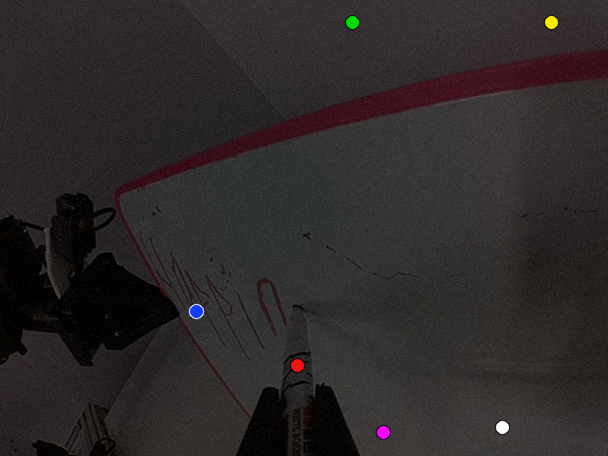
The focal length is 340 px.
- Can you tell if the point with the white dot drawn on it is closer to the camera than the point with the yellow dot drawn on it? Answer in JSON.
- {"estimate": true}
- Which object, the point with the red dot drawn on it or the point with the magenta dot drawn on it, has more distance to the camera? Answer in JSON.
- {"estimate": "point with the magenta dot drawn on it"}
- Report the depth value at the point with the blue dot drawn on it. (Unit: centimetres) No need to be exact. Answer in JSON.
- {"estimate_cm": 24}
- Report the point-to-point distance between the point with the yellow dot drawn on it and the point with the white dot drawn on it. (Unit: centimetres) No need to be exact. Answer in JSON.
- {"estimate_cm": 37}
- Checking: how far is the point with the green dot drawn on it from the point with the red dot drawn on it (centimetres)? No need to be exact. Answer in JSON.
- {"estimate_cm": 45}
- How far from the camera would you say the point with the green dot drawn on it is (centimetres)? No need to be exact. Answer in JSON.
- {"estimate_cm": 40}
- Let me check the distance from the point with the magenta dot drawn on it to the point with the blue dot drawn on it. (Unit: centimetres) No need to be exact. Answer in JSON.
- {"estimate_cm": 15}
